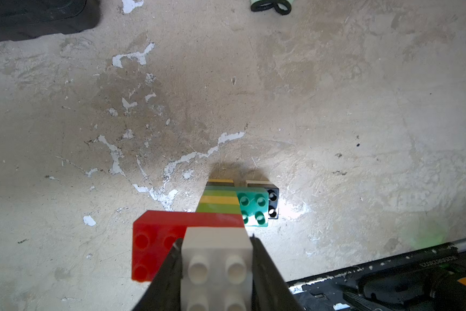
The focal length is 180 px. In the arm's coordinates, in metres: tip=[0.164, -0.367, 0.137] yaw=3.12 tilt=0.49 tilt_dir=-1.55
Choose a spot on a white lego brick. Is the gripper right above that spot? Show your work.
White lego brick: at (216, 248)
Where the gripper would land: (219, 248)
Error right in the picture: about -0.001 m
Error up in the picture: about 0.010 m
Picture right, in the arm's axes = (cos(yaw), sin(yaw)) = (cos(3.12), sin(3.12)) = (-1.000, 0.022)
Picture up, in the arm's axes = (-sin(yaw), cos(yaw)) = (-0.022, -1.000)
Move = error right * picture right + error up * picture up = -0.001 * (-1.000, 0.022) + 0.010 * (-0.022, -1.000) = (0.001, -0.010) m
Target = tip + move = (0.164, -0.367) + (0.001, -0.010) = (0.165, -0.377) m
Distance to move = sqrt(0.001^2 + (-0.010)^2) = 0.010 m
Lined up (within 0.02 m)? 0.010 < 0.02, so yes
